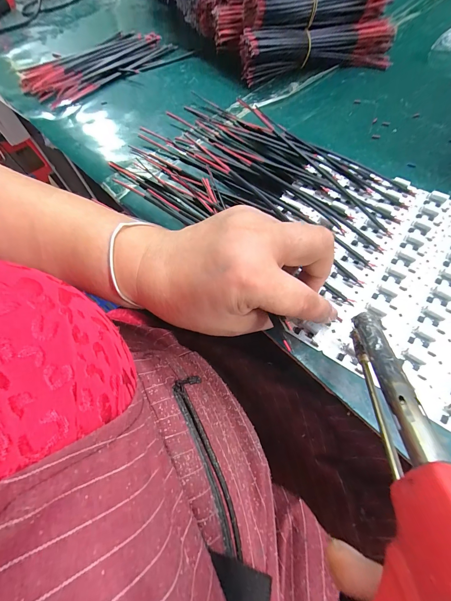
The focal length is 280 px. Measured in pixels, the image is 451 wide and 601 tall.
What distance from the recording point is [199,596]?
0.126 meters

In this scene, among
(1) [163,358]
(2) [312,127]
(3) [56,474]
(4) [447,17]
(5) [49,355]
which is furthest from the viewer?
(4) [447,17]

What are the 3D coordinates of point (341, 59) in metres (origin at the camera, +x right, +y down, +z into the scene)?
(0.155, -0.323, 0.370)

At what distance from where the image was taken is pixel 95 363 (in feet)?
0.450

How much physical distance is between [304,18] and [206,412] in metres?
0.463

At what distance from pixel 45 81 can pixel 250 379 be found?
48.6cm

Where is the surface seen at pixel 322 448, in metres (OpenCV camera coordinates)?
(0.097, 0.149, 0.278)

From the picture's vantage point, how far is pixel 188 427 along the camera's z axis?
0.200m

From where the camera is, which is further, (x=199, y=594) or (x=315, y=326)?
(x=315, y=326)

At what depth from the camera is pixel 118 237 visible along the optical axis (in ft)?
0.633

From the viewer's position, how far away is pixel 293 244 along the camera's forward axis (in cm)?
15.6

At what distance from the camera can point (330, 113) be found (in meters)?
0.336

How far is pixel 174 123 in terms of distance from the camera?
13.56 inches

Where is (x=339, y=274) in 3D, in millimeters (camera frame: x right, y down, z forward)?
(95, -22, 230)

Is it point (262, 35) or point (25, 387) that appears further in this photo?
point (262, 35)

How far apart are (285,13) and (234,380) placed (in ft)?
1.441

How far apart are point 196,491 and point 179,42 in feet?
1.882

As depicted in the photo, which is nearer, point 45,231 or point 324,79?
point 45,231

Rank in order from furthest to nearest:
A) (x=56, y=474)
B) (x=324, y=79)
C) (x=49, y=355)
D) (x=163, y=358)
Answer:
(x=324, y=79) → (x=163, y=358) → (x=49, y=355) → (x=56, y=474)

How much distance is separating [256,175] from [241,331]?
0.189 metres

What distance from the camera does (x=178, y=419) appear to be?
0.199 meters

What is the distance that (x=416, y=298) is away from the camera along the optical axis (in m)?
0.216

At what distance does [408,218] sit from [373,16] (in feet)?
1.033
